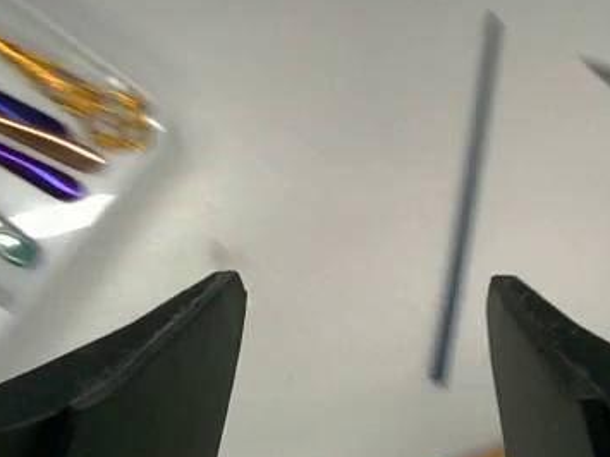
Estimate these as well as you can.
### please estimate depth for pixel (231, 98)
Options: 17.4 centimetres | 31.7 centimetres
31.7 centimetres

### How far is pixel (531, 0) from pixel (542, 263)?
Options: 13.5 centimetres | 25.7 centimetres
13.5 centimetres

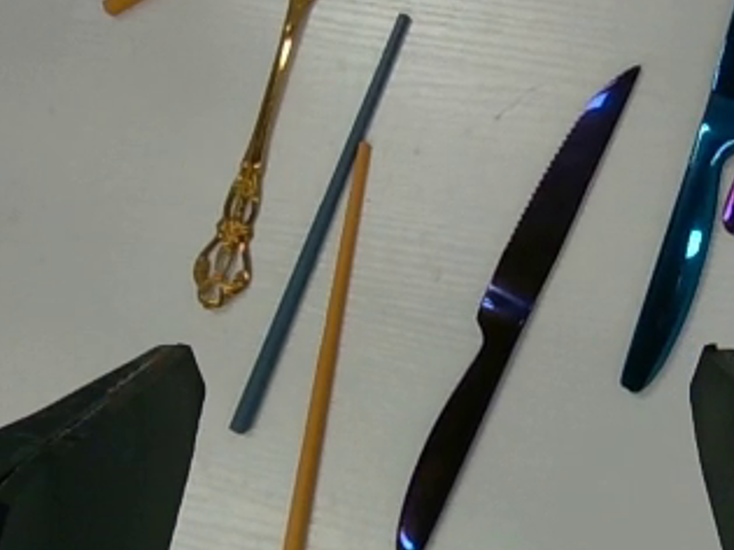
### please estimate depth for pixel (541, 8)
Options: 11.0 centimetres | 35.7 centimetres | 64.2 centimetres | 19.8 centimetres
35.7 centimetres

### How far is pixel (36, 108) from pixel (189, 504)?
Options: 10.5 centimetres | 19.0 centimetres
19.0 centimetres

